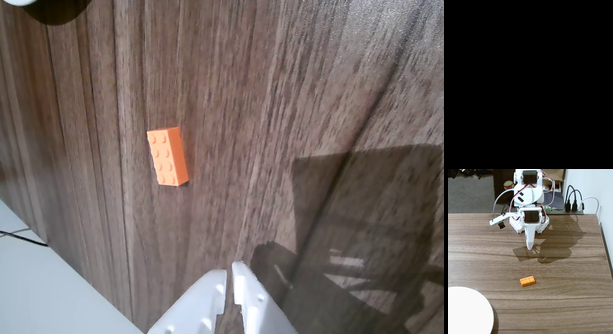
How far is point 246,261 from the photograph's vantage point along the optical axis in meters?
0.145

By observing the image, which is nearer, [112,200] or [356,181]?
[356,181]

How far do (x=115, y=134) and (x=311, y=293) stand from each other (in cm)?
16.6

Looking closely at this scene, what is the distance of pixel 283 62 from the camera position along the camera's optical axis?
100mm

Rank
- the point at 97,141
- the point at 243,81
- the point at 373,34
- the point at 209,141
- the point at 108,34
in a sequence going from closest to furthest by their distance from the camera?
the point at 373,34
the point at 243,81
the point at 209,141
the point at 108,34
the point at 97,141

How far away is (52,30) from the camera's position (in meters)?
0.192

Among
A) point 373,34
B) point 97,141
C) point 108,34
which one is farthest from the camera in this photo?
point 97,141

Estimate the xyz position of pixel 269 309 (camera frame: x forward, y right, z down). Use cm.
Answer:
(7.5, 2.1, 3.9)

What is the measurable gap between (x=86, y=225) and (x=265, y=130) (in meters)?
0.230

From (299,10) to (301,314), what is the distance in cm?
14.4

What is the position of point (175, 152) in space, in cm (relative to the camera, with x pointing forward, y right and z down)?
(14.3, -1.6, -1.8)

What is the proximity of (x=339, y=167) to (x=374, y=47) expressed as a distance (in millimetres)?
44

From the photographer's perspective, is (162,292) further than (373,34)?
Yes

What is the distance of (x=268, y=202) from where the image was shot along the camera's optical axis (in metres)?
0.124

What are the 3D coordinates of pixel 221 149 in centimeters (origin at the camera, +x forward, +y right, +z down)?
(13.2, 1.0, -1.8)

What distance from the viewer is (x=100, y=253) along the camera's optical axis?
26.6 centimetres

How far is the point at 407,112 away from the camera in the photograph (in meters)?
0.082

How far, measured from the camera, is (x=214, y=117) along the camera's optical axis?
0.128 meters

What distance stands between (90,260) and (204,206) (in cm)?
20.5

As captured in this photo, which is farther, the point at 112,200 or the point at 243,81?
the point at 112,200

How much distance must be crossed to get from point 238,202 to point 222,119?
46mm

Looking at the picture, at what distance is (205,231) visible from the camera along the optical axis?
0.518 feet

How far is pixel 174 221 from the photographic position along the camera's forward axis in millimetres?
174
